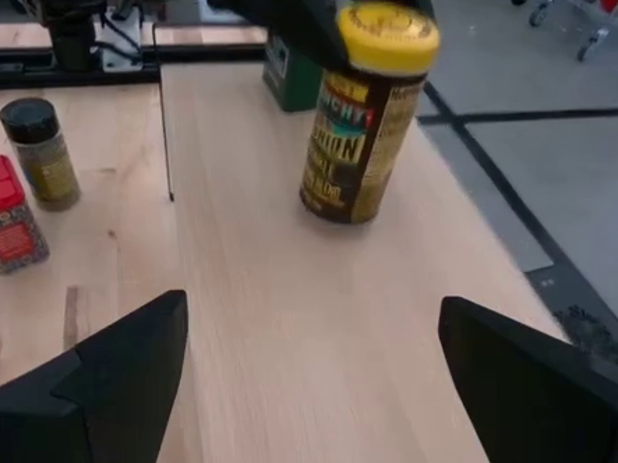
### Tell me if the yellow-lidded jar at (363, 115) is farther away than the surface at (267, 163).
No

### Tell me if the surface at (215, 92) is farther away than the surface at (614, 106).
No

### Tell me if the surface at (530, 446) is farther away than the surface at (597, 140).
No

### Tell me if the surface at (57, 172) is farther away than the surface at (540, 223).
No

